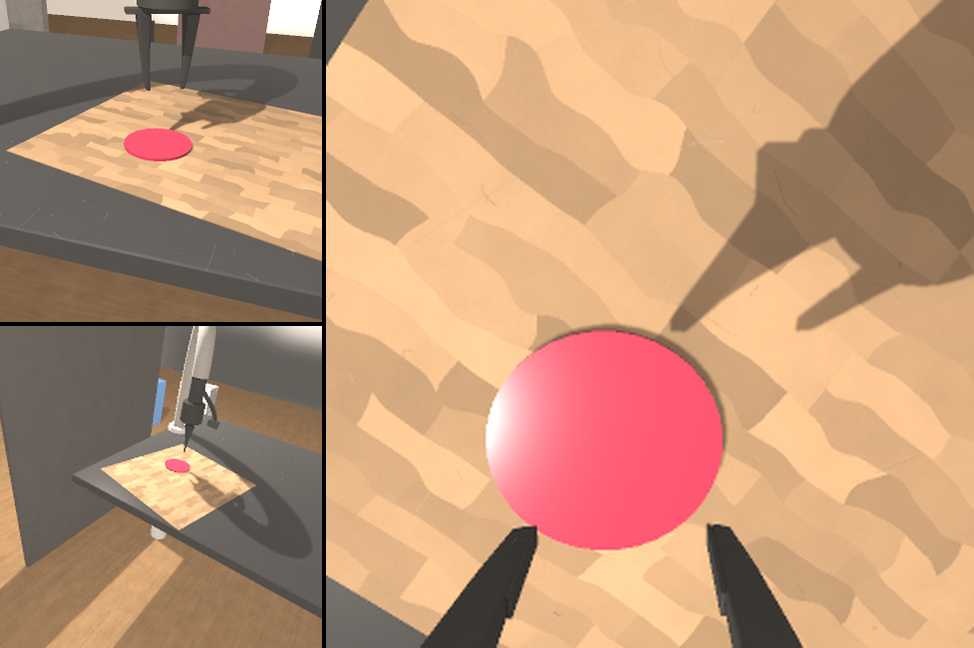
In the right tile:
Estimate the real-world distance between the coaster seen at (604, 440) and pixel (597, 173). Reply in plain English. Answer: The straight-line distance between the coaster seen at (604, 440) and pixel (597, 173) is 0.099 meters.
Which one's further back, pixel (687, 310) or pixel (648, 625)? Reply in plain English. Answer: In terms of distance to the camera, between pixel (687, 310) and pixel (648, 625) the larger belongs to pixel (648, 625).
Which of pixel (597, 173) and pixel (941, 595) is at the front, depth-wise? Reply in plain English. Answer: From the camera's viewpoint, the closer of pixel (597, 173) and pixel (941, 595) is pixel (597, 173).
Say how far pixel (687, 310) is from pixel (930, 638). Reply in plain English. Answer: The distance of pixel (687, 310) from pixel (930, 638) is about 0.187 meters.
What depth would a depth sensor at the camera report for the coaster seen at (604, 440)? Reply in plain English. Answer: The coaster seen at (604, 440) sits 0.175 meters from the camera.
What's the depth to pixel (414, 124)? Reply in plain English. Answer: Pixel (414, 124) lies at roughly 0.156 meters from the camera.
